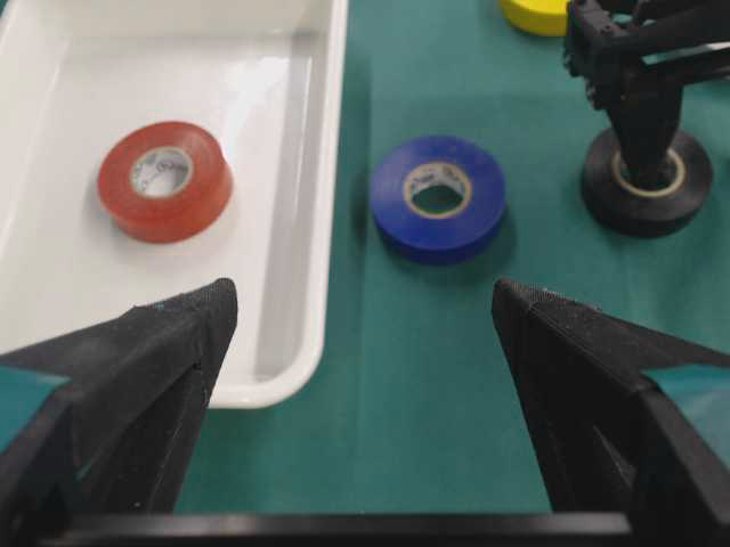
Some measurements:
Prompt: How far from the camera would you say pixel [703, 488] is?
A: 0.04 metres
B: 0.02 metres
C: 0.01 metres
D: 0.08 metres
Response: D

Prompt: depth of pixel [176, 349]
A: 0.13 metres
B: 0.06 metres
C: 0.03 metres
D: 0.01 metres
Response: A

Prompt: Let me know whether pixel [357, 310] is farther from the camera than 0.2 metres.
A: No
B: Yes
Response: B

